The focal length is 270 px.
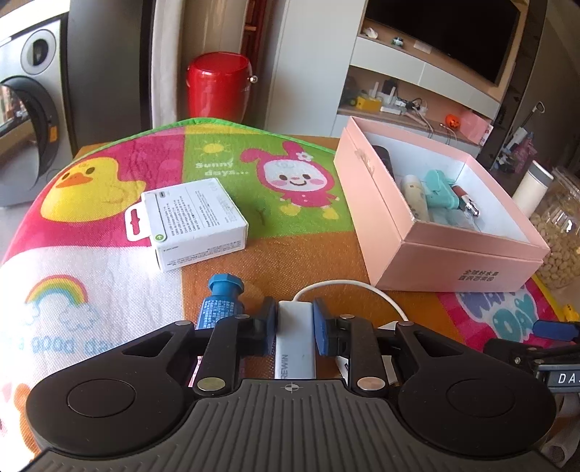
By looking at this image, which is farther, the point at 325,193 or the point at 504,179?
the point at 504,179

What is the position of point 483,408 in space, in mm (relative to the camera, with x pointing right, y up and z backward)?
(45, -39, -42)

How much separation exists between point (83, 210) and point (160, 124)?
0.889 m

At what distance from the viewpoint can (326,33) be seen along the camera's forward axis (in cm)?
117.9

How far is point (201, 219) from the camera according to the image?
0.602 feet

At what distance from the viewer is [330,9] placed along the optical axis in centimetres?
106.8

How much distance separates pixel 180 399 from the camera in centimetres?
5.3

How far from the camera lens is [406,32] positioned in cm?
131.7

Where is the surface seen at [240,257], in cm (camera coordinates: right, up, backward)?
(-3.7, -1.3, -19.8)

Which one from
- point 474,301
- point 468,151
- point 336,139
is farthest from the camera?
point 468,151

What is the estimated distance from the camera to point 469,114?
1.977m

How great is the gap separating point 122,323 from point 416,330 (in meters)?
0.158

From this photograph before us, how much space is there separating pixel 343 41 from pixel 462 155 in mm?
1364

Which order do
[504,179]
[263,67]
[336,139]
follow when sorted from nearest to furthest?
[336,139], [263,67], [504,179]

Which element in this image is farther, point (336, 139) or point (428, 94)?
point (428, 94)

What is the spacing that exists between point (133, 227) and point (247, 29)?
167.7 cm

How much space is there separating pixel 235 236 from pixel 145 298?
0.076m

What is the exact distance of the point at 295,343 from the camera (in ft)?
0.424

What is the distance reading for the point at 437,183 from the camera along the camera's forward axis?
32.6cm

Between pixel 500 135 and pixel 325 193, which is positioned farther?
pixel 500 135

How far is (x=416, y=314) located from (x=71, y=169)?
0.382 metres

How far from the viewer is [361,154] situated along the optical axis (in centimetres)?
24.6

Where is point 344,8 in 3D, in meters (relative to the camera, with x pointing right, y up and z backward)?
(0.296, 1.278, -1.077)
